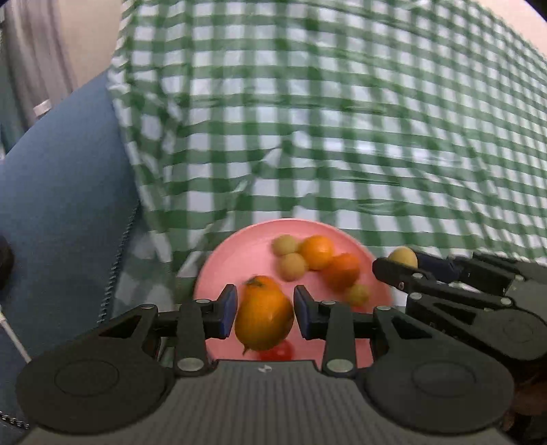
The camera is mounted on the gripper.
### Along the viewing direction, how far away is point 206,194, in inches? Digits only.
13.5

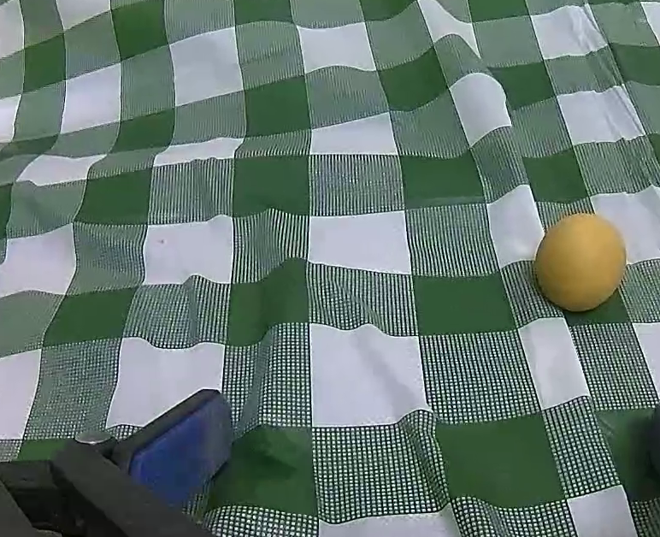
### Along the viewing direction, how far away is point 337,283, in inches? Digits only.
6.9

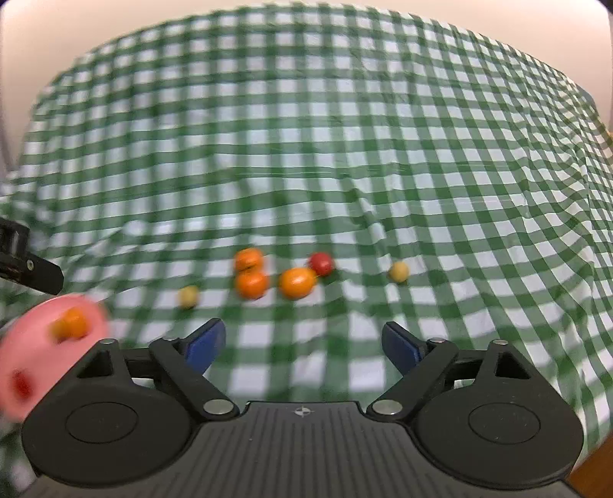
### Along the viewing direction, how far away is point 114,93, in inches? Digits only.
18.0

